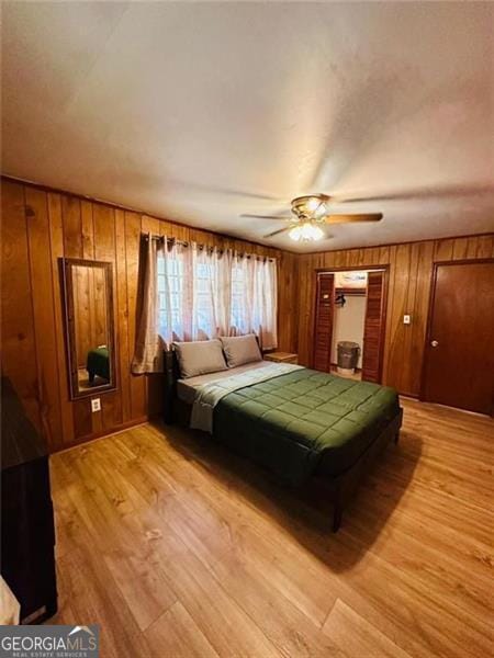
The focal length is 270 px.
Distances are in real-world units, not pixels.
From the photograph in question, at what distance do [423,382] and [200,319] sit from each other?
10.7 feet

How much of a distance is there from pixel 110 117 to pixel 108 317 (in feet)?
5.97

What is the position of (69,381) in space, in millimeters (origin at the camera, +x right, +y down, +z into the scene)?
(-1647, 484, 2543)

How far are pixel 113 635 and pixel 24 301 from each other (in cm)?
226

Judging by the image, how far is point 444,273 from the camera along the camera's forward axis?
3689mm

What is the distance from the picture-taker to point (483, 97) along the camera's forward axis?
117cm

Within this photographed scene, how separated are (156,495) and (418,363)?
3766mm

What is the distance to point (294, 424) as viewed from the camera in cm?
195

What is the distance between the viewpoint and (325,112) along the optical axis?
1309 mm

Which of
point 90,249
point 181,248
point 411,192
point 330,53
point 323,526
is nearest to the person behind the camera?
point 330,53

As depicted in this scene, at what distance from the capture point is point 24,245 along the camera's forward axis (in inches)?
87.4

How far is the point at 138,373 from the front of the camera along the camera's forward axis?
9.92ft

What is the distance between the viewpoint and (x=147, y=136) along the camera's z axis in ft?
5.01

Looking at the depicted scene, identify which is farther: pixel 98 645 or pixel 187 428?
pixel 187 428

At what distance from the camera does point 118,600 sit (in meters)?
1.33

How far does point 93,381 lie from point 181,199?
195cm

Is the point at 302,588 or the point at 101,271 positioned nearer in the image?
the point at 302,588

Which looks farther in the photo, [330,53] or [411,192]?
[411,192]

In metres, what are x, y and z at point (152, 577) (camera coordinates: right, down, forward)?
(-0.50, 1.32, 1.45)

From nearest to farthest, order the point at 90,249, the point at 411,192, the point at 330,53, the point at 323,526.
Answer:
1. the point at 330,53
2. the point at 323,526
3. the point at 411,192
4. the point at 90,249

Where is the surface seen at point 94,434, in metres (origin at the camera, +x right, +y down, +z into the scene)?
(-1.53, 1.07, 2.76)

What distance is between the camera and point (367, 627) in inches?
48.6

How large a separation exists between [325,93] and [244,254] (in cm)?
277
